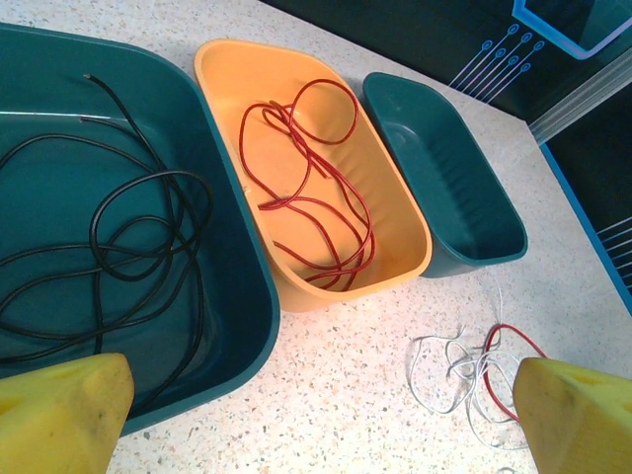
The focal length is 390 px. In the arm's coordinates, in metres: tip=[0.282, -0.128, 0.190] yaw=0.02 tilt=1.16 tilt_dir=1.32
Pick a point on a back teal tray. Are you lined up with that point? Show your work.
Back teal tray: pixel (53, 187)
Where the gripper would land, going straight down: (163, 448)
Offset right in the picture ~ -0.108 m
Offset up in the picture ~ 0.147 m
Picture right, in the arm's axes = (cos(yaw), sin(yaw)) = (cos(0.02), sin(0.02)) = (1.000, 0.020)
Picture up, in the arm's axes = (-sin(yaw), cos(yaw)) = (-0.020, 1.000)
Move = offset right * picture right + offset up * picture up = -0.108 * (1.000, 0.020) + 0.147 * (-0.020, 1.000) = (-0.111, 0.145) m
New position = tip + move = (0.282, -0.128) + (-0.111, 0.145) = (0.171, 0.017) m
Length of the move = sqrt((-0.111)**2 + 0.145**2) = 0.183 m
Lined up (within 0.02 m)? 0.183 >= 0.02, so no
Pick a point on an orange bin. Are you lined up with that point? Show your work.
Orange bin: pixel (240, 74)
Where the gripper would land, going straight down: (163, 448)
Offset right in the picture ~ -0.010 m (measured parallel to the ground, though from here the point appears right of the landing spot)
Offset up in the picture ~ 0.303 m
Picture right, in the arm's axes = (cos(yaw), sin(yaw)) = (cos(0.02), sin(0.02)) = (1.000, 0.020)
Picture up, in the arm's axes = (-sin(yaw), cos(yaw)) = (-0.020, 1.000)
Move = offset right * picture right + offset up * picture up = -0.010 * (1.000, 0.020) + 0.303 * (-0.020, 1.000) = (-0.016, 0.303) m
New position = tip + move = (0.282, -0.128) + (-0.016, 0.303) = (0.266, 0.175) m
Length of the move = sqrt((-0.016)**2 + 0.303**2) = 0.303 m
Lined up (within 0.02 m)? 0.303 >= 0.02, so no
